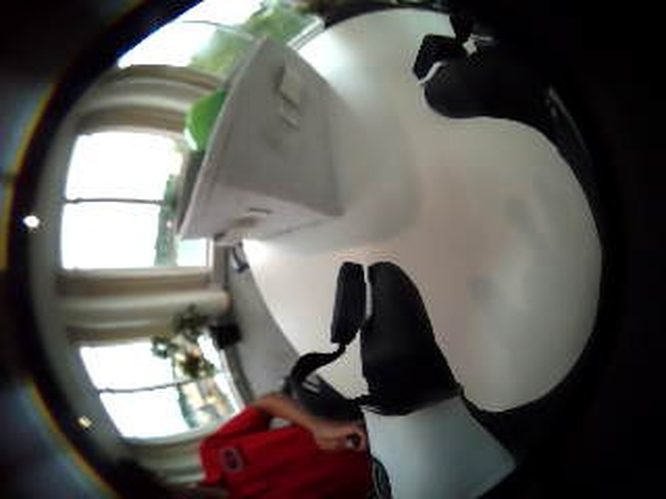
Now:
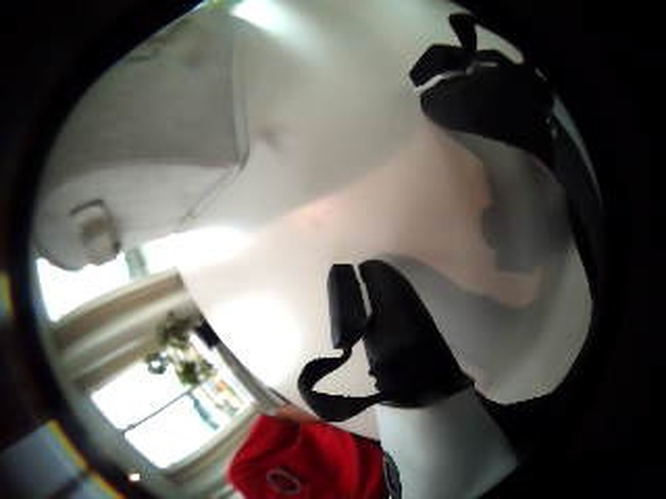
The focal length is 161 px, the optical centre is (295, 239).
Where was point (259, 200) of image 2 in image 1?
[331, 230]
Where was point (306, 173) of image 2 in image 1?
[352, 225]
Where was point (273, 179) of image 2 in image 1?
[339, 224]
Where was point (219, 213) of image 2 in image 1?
[307, 232]
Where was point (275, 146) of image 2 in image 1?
[342, 212]
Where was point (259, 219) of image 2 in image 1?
[329, 238]
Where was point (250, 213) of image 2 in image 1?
[325, 235]
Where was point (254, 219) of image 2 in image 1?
[327, 238]
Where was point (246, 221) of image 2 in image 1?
[322, 238]
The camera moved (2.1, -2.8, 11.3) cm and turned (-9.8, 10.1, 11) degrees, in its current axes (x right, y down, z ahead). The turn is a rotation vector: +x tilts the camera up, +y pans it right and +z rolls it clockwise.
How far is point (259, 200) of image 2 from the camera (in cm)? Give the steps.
In image 1: (331, 230)
Lens distortion: small
Without the rotation = (331, 230) rotated by (9.8, -10.1, -11) degrees = (298, 198)
Disparity in x = 298 - 259 = 39 px
Pixels from centre = 298 - 295 = 3 px
Depth = (focal length × move right - pixels from centre × move ahead) / disparity = (161 × 2.1 - 3 × 11.3) / 39 = (338.1 - 33.9) / 39 = 304.2 / 39 = 7.8 cm
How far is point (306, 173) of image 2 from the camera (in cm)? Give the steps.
In image 1: (352, 225)
Lens distortion: small
Without the rotation = (352, 225) rotated by (9.8, -10.1, -11) degrees = (317, 190)
Disparity in y = 190 - 173 = 17 px
Pixels from centre = 190 - 239 = -49 px
Depth = (focal length × move down - pixels from centre × move ahead) / disparity = (161 × (-2.8) - (-49) × 11.3) / 17 = (-450.8 - (-553.7)) / 17 = 102.9 / 17 = 6.1 cm
